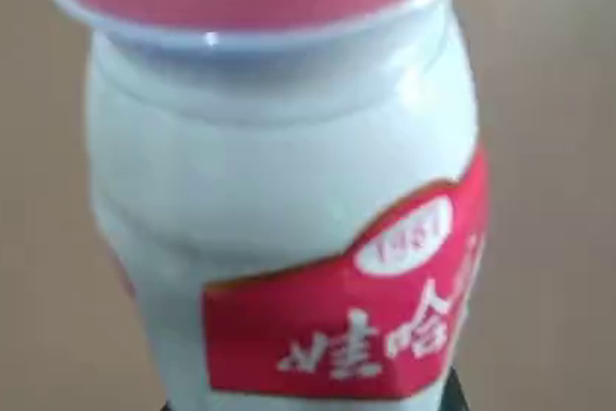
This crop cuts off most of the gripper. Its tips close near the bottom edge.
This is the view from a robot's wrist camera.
<question>in my own camera frame should I move up or down so I'm pointing straight at the bottle @ (282, 141)</question>
<answer>Up</answer>
